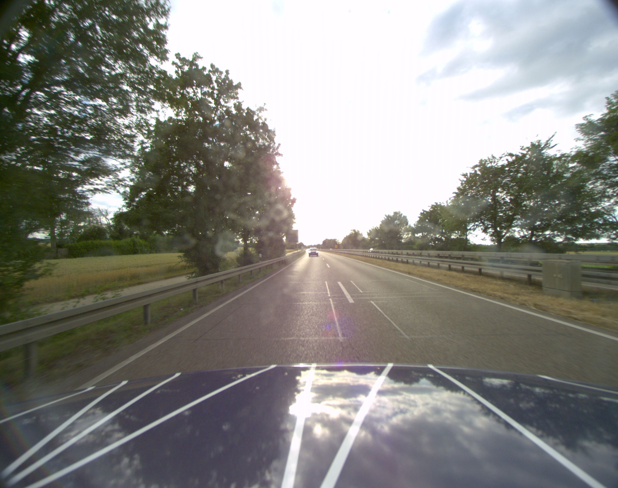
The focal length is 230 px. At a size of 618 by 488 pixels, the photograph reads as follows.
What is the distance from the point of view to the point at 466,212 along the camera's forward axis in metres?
23.5

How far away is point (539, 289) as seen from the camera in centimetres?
829

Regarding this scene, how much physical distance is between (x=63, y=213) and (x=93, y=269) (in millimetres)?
15546

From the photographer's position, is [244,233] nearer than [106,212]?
Yes

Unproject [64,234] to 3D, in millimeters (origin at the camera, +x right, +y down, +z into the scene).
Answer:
(-6690, -251, 6365)

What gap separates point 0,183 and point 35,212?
74cm

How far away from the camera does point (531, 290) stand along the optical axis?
8.11 meters

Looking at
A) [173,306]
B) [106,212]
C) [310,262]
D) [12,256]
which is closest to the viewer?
[12,256]

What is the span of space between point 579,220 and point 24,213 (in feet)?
118

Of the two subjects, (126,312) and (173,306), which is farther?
(173,306)

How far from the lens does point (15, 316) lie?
464cm

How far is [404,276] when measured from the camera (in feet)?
38.8

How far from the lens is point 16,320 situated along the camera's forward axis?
470 cm

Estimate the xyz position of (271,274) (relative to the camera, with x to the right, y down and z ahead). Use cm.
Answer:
(-239, 201, 1452)

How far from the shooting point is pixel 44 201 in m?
6.34

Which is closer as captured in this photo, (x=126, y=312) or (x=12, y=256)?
(x=126, y=312)

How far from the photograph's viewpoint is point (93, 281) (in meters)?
14.5

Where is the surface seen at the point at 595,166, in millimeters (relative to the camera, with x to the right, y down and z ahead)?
(19634, -5293, 15222)

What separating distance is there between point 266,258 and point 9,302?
2020 centimetres

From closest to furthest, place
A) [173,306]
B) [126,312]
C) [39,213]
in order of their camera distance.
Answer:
[126,312], [39,213], [173,306]

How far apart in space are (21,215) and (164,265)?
18.8 meters

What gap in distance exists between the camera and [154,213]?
10.7 metres

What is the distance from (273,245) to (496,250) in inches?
1010
